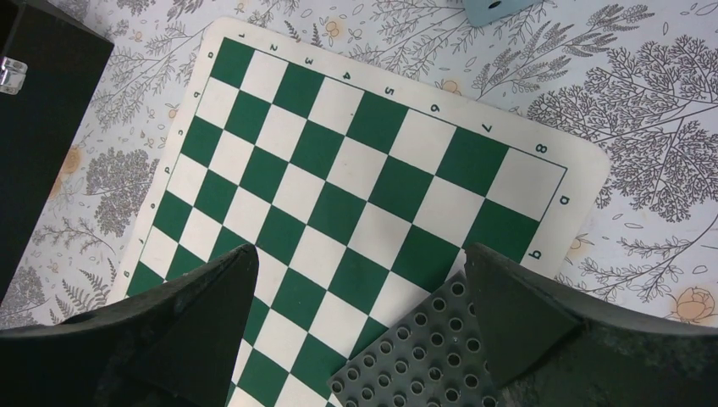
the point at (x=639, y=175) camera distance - 8.4 inches
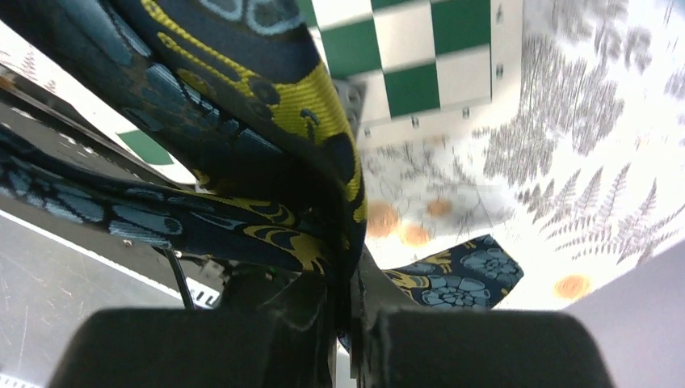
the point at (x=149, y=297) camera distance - 15.6 inches
